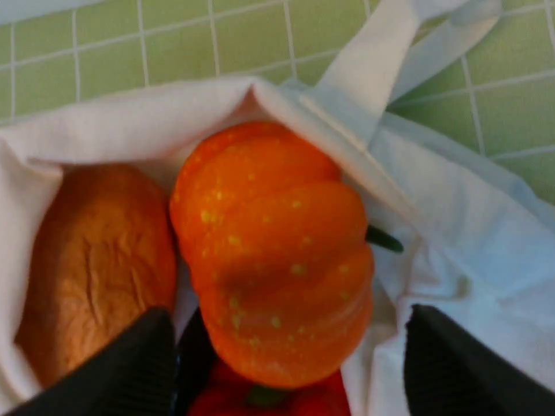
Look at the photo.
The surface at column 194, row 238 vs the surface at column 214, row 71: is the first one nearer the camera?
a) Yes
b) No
a
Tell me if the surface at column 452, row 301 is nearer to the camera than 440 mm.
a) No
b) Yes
b
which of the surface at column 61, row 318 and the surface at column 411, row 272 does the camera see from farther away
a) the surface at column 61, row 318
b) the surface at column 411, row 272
b
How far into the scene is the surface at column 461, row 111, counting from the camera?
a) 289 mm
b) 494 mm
a
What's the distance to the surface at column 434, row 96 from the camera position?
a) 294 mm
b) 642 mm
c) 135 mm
a
